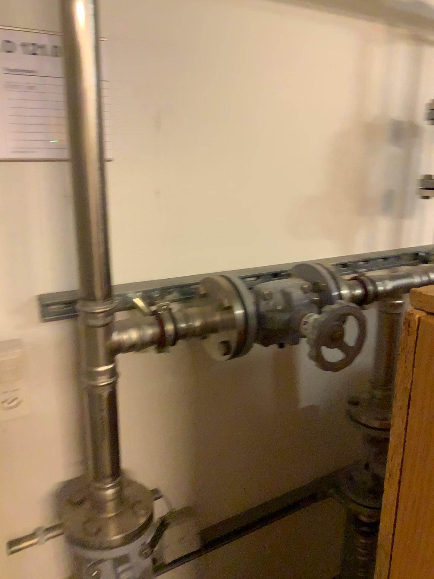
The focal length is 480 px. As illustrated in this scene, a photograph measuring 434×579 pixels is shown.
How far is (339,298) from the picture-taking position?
0.95 m

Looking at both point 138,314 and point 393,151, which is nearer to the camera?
point 138,314

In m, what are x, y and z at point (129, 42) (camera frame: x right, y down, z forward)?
(-0.16, -0.45, 0.90)

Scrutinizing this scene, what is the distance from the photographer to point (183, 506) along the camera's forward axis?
4.03ft

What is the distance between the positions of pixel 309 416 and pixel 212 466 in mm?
327

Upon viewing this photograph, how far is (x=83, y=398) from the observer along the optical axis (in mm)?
985

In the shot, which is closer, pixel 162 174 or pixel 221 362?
pixel 162 174

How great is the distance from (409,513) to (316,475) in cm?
118

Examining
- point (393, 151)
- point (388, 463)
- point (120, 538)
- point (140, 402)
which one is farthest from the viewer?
point (393, 151)

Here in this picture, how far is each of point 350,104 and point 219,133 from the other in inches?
15.0

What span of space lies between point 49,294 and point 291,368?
2.25 ft

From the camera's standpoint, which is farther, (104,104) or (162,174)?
(162,174)

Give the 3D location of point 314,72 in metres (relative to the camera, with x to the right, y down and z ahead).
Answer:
(0.23, -0.49, 1.13)

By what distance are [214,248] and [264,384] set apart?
0.41 m

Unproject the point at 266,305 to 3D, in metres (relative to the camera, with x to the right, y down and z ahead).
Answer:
(0.10, 0.04, 0.91)

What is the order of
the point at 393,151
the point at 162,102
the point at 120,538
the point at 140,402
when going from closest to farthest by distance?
the point at 120,538, the point at 162,102, the point at 140,402, the point at 393,151

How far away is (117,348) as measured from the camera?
80 centimetres

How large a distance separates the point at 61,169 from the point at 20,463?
1.94ft

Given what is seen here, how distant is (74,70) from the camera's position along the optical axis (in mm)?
790

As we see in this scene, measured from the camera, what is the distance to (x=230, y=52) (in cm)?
101

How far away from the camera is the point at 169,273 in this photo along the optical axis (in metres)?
1.06

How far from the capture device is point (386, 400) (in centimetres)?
125

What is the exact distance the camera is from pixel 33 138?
85 cm
